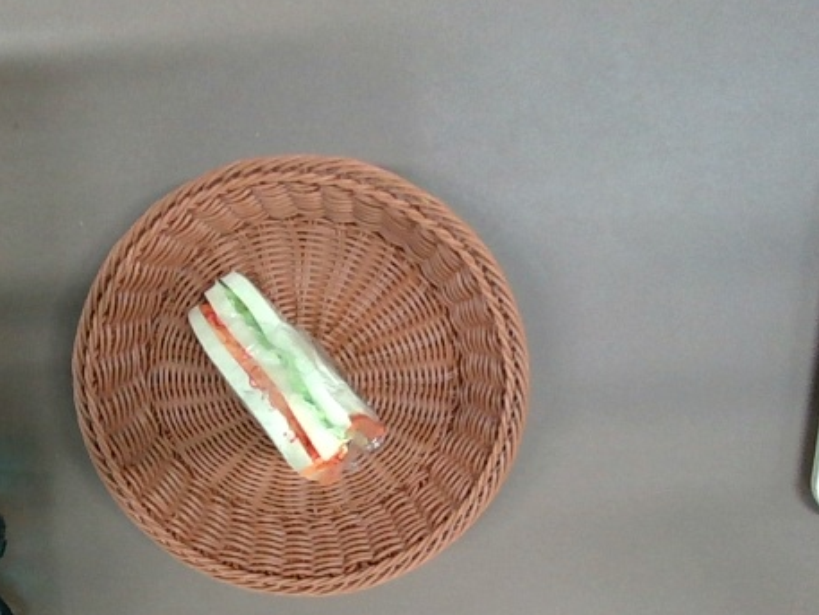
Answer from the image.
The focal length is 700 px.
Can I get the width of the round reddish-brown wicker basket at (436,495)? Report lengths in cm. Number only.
29.3
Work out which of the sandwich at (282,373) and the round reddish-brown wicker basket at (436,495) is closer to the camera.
sandwich
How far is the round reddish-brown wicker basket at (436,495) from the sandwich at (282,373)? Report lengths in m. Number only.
0.152
